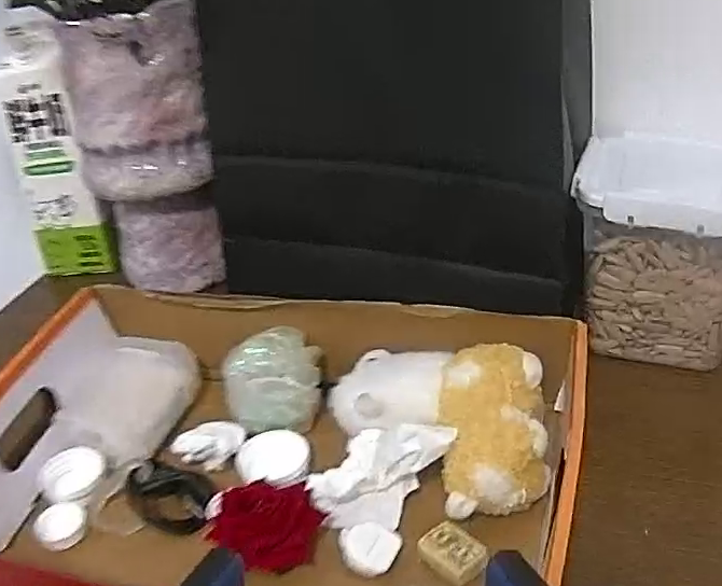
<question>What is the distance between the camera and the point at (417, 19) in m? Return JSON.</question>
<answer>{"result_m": 0.448}</answer>
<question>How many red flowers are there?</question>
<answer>Just one.</answer>
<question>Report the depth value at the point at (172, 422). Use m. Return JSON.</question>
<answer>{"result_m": 0.478}</answer>
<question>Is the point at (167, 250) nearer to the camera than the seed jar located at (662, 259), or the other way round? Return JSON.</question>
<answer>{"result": "seed jar located at (662, 259)"}</answer>
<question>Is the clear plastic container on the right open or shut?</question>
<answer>It is shut with a white lid.</answer>
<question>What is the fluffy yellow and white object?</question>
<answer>A stuffed toy animal.</answer>
